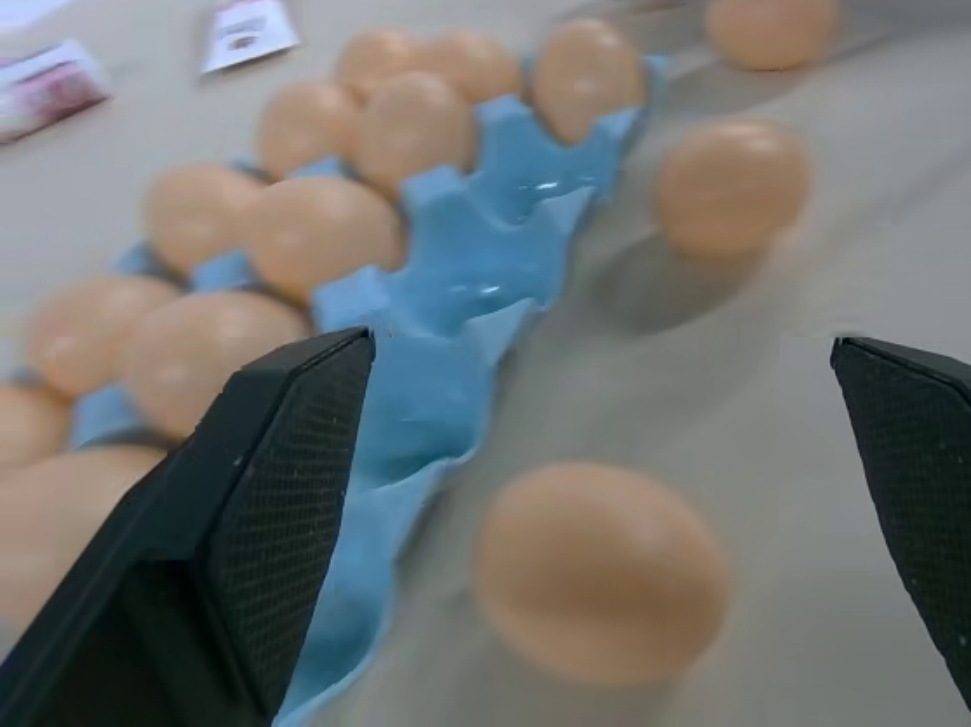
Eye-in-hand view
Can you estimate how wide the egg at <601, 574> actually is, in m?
0.046 m
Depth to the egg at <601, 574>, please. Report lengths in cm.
11.4 cm
